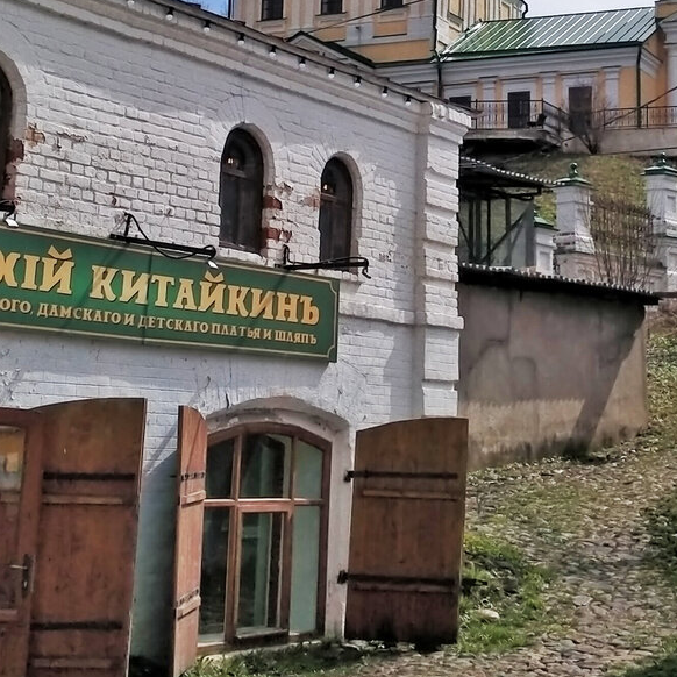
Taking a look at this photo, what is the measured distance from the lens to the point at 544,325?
696 inches

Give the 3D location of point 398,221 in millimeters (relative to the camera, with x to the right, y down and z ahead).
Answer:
(534, -1042, 12430)

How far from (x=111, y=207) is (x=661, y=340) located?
14887mm

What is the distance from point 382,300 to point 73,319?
3402 mm

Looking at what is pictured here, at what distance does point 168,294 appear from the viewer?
1025cm

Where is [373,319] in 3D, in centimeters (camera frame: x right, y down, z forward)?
(31, -17, 1208)

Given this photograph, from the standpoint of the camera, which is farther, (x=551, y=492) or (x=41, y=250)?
(x=551, y=492)

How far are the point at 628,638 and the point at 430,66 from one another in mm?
37493

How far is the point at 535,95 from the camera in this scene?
46.4 m

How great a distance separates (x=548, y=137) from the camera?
140 feet

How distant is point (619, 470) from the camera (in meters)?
17.8

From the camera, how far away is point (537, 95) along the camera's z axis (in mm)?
46375

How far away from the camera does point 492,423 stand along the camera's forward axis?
668 inches

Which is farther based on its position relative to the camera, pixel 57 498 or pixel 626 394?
pixel 626 394

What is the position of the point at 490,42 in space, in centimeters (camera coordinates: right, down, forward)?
(528, -1029, 4796)

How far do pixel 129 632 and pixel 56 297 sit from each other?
2245 mm

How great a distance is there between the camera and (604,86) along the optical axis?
149 feet

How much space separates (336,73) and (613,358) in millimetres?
8621

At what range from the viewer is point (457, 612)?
11.6 meters

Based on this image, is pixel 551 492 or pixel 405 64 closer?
pixel 551 492

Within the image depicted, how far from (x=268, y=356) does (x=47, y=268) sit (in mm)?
2328

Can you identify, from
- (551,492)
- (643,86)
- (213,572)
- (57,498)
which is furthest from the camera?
(643,86)

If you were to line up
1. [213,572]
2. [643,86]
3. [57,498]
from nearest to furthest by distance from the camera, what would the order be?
1. [57,498]
2. [213,572]
3. [643,86]
